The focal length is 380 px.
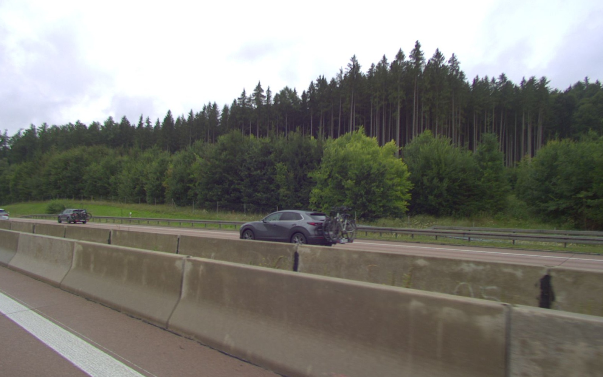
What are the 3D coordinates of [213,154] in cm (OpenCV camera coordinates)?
(-1240, -458, 5268)

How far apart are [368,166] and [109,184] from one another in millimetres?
57530

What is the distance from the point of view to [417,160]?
4267 centimetres

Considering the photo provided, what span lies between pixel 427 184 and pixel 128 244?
36.3m

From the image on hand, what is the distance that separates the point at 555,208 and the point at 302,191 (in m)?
25.3

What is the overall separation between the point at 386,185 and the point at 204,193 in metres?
25.9

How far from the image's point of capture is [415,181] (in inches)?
1698

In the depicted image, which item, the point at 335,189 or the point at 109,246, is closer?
the point at 109,246

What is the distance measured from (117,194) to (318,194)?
161 ft

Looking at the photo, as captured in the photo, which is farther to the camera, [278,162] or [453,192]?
[278,162]

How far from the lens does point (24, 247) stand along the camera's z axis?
838 centimetres

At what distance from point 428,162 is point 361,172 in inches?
351

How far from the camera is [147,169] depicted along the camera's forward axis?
226 feet

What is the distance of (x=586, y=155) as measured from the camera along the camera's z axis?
34594mm

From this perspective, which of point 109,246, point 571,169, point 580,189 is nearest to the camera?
point 109,246

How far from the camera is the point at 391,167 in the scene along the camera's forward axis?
42254mm

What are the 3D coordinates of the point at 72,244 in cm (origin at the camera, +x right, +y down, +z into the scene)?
(-730, 171, 1161)

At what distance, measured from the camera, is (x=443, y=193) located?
134 feet

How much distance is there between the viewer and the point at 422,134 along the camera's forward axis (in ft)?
152

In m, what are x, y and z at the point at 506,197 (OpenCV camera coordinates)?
(23.02, 0.96, 43.74)

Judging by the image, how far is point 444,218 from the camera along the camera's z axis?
139 ft

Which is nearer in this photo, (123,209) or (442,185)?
(442,185)

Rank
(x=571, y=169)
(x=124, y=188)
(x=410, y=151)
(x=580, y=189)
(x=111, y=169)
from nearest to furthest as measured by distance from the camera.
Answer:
(x=571, y=169)
(x=580, y=189)
(x=410, y=151)
(x=124, y=188)
(x=111, y=169)
